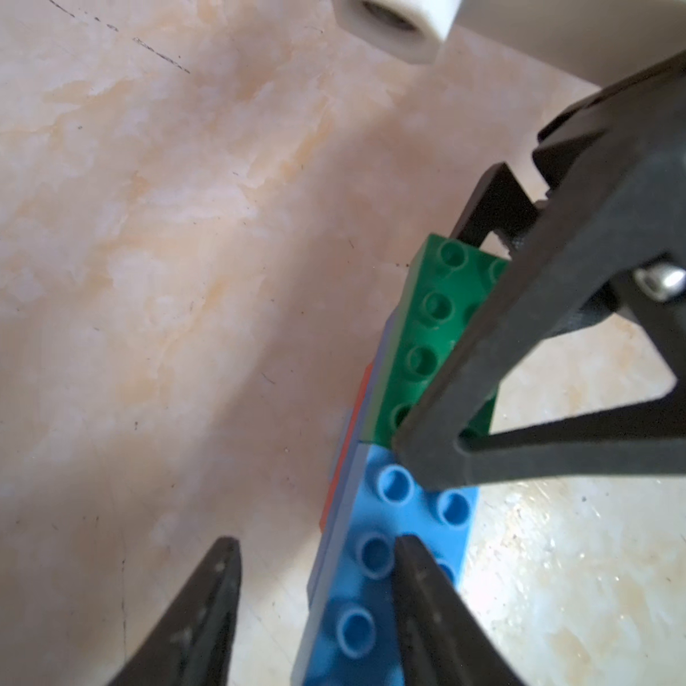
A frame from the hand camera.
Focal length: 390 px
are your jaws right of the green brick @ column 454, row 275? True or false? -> False.
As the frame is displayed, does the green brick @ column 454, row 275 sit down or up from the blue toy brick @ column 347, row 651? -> up
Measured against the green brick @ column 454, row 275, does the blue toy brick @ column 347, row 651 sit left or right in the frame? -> left
